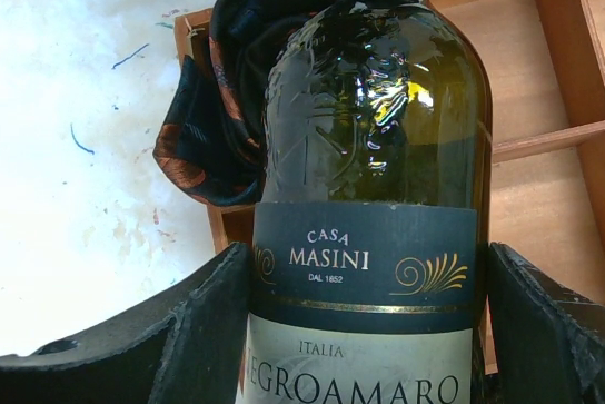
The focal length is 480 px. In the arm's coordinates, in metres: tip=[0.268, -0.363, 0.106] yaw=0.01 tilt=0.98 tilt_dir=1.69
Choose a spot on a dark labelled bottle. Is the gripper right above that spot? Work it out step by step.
Dark labelled bottle: at (365, 365)
Where the gripper would land: (371, 258)
Offset right in the picture ≈ 0.004 m
Offset up in the picture ≈ -0.024 m
Picture right, in the arm's axes = (cos(yaw), sin(yaw)) = (cos(0.01), sin(0.01)) = (1.000, 0.010)
Picture up, in the arm's axes = (-sin(yaw), cos(yaw)) = (-0.010, 1.000)
Move = offset right × picture right + offset up × picture up = 0.004 × (1.000, 0.010) + (-0.024) × (-0.010, 1.000) = (0.004, -0.024) m
Target = tip + move = (0.268, -0.363) + (0.004, -0.024) = (0.272, -0.387) m
Length of the move = √(0.004² + (-0.024)²) = 0.024 m
Lined up (within 0.02 m)? 0.024 ≥ 0.02, so no
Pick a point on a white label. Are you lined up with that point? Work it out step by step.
White label: at (358, 396)
Where the gripper would land: (371, 258)
Offset right in the picture ≈ 0.003 m
Offset up in the picture ≈ -0.032 m
Picture right, in the arm's axes = (cos(yaw), sin(yaw)) = (cos(0.01), sin(0.01)) = (1.000, 0.010)
Picture up, in the arm's axes = (-sin(yaw), cos(yaw)) = (-0.010, 1.000)
Move = offset right × picture right + offset up × picture up = 0.003 × (1.000, 0.010) + (-0.032) × (-0.010, 1.000) = (0.003, -0.032) m
Target = tip + move = (0.268, -0.363) + (0.003, -0.032) = (0.271, -0.395) m
Length of the move = √(0.003² + (-0.032)²) = 0.032 m
Lined up (within 0.02 m)? 0.032 ≥ 0.02, so no
